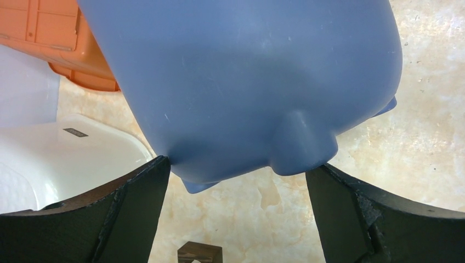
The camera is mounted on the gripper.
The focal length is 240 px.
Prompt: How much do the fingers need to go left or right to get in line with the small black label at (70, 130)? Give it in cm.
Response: Best guess: 27.6 cm left.

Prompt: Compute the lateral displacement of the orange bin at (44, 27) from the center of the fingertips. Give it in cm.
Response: My estimate is 26.0 cm left.

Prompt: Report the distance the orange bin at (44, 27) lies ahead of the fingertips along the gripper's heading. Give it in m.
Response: Roughly 0.229 m.

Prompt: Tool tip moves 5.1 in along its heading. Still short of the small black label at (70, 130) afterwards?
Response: Yes

